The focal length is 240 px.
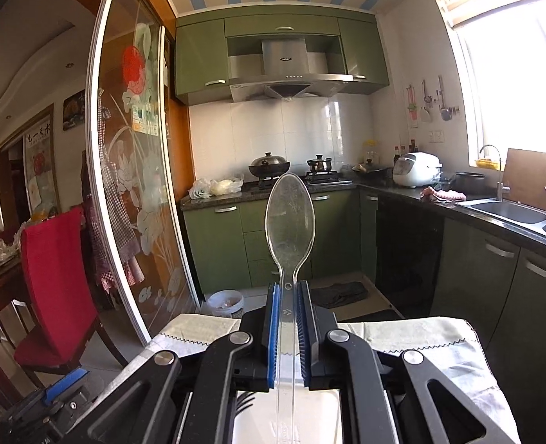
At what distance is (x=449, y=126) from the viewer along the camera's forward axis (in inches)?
47.63

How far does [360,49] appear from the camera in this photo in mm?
1559

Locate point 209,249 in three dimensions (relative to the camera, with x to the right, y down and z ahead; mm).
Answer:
(-461, 194, 1693)

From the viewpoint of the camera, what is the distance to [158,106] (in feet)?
4.28

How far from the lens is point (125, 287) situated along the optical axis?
2.498 feet

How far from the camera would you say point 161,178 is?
135.7cm

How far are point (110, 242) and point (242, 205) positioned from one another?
1008mm

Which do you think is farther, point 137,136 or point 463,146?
point 463,146

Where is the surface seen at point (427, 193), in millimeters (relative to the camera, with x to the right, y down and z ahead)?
(683, -135, 912)

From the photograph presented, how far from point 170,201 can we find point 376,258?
1.43 meters

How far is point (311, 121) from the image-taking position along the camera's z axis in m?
2.06

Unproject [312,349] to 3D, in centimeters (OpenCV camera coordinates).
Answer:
(1.3, 4.2, 7.1)

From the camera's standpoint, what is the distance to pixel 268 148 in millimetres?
2073

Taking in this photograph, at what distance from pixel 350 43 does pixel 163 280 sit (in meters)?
2.22

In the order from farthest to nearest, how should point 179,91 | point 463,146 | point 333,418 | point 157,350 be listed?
point 179,91
point 463,146
point 157,350
point 333,418

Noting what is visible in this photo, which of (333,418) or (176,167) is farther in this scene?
(176,167)

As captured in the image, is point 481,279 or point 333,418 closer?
point 333,418

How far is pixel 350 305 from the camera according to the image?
151.9 centimetres

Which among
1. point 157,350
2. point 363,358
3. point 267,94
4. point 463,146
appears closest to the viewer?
point 363,358

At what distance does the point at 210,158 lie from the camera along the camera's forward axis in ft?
6.73

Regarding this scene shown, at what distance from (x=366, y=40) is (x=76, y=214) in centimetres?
239.6

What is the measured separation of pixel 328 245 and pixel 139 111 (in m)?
1.53

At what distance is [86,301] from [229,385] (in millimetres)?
1284
